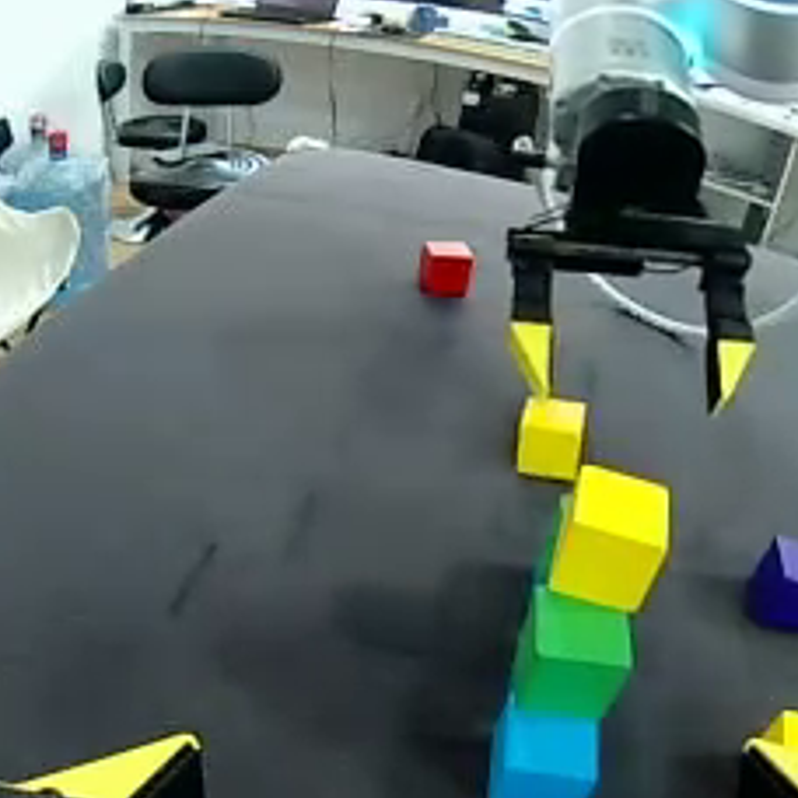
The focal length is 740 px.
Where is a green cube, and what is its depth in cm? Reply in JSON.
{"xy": [568, 673], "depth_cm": 21.8}
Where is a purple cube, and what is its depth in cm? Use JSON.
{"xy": [796, 579], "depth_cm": 30.5}
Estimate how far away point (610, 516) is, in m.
0.219
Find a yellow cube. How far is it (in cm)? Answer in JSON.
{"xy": [610, 554], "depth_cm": 21.9}
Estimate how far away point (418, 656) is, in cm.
28.0
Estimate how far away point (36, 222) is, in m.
1.218
